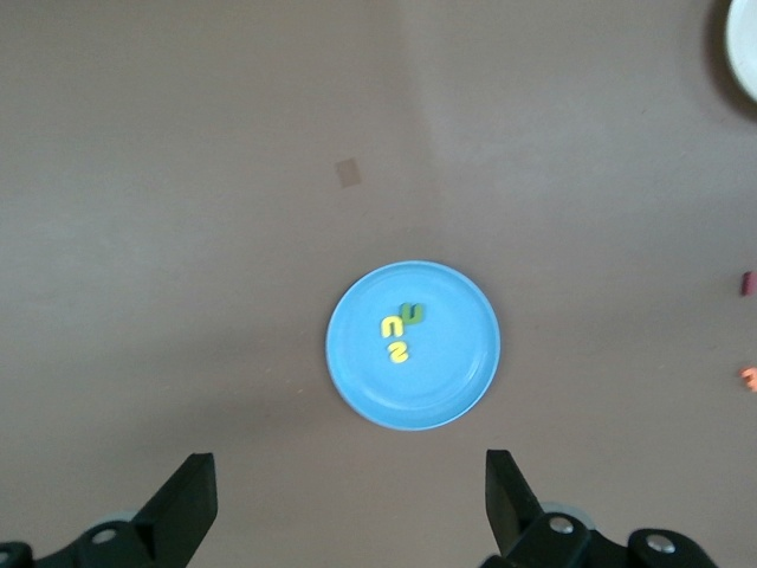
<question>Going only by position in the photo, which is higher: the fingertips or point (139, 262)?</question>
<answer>point (139, 262)</answer>
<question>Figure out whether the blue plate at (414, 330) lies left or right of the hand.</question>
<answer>right</answer>
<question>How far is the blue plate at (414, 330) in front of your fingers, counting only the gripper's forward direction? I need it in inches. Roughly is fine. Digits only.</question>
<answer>15</answer>
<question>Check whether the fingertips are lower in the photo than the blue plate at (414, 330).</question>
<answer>yes</answer>
